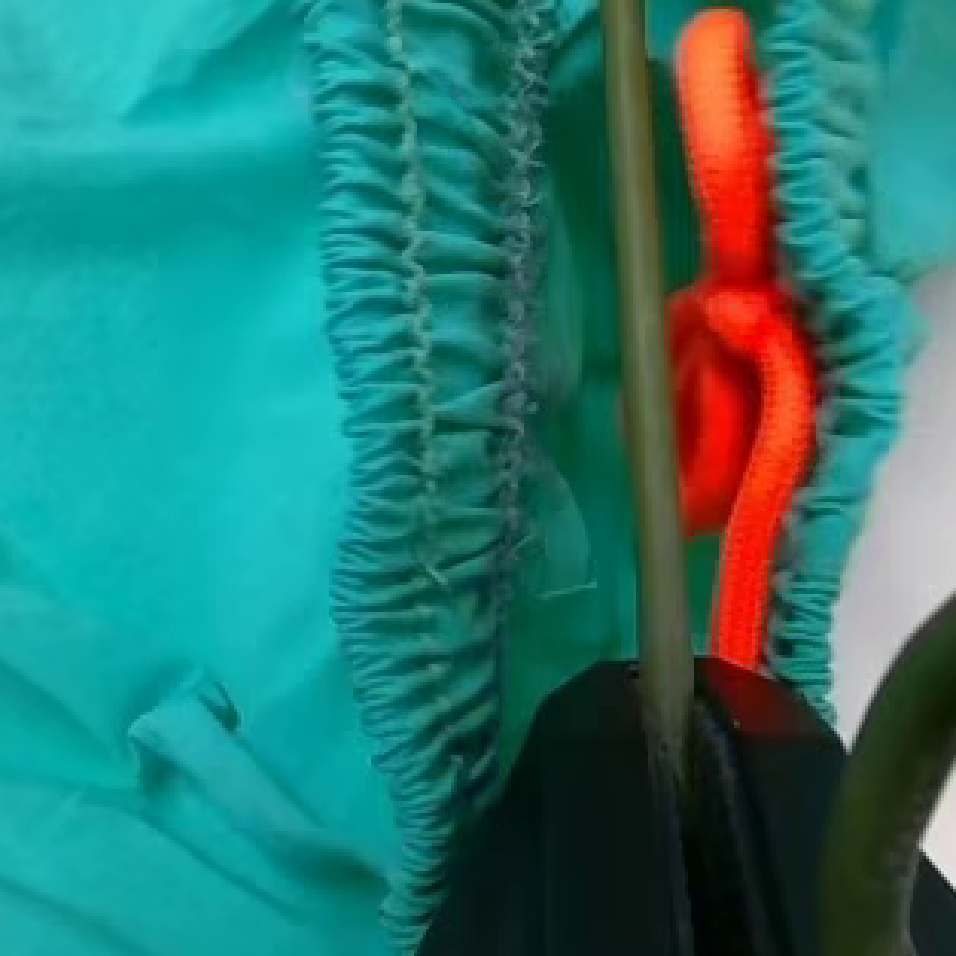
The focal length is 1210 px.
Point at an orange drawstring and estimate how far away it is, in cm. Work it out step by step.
Location: (741, 354)
Opposite edges: (716, 10), (764, 629)
Apparent span = sqrt((764 - 716)^2 + (629 - 10)^2) = 621 px
True span: about 4.7 cm
Depth = focal length * true span / apparent span = 1210 * 4.7 / 621 = 9.2 cm
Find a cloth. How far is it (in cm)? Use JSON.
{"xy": [105, 509], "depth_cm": 12.6}
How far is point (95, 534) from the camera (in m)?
0.125
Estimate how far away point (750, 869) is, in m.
0.068
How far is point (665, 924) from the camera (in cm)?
6.4
